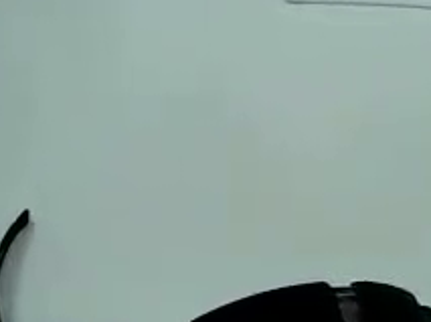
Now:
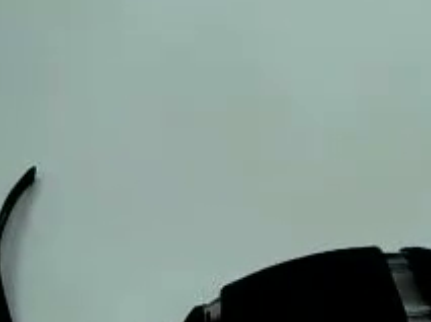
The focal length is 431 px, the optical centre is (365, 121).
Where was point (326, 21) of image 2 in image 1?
[308, 56]
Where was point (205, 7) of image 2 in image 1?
[190, 47]
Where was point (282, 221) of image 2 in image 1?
[263, 256]
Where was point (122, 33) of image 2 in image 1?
[111, 76]
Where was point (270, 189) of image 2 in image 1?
[251, 225]
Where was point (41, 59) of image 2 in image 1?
[34, 103]
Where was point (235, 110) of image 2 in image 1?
[219, 149]
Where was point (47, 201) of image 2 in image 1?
[42, 243]
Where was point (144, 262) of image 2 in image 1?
[134, 297]
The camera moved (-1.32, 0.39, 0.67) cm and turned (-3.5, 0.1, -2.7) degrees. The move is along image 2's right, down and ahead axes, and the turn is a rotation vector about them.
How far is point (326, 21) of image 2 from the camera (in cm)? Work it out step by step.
Same point in image 1: (308, 56)
Lens distortion: small
Corrected for the turn = (308, 56) rotated by (3.5, -0.1, 2.7) degrees = (310, 26)
Disparity in x = 310 - 326 = -16 px
Pixels from centre = 310 - 365 = -55 px
Depth = (focal length * move right - pixels from centre * move ahead) / disparity = (431 * (-1.32) - (-55) * 0.67) / (-16) = (-568.92 - (-36.85)) / (-16) = -532.07 / (-16) = 33.3 cm
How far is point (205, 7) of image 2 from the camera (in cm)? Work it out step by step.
Same point in image 1: (190, 47)
Lens distortion: too large to triangulate
Estimated depth: about 32.8 cm
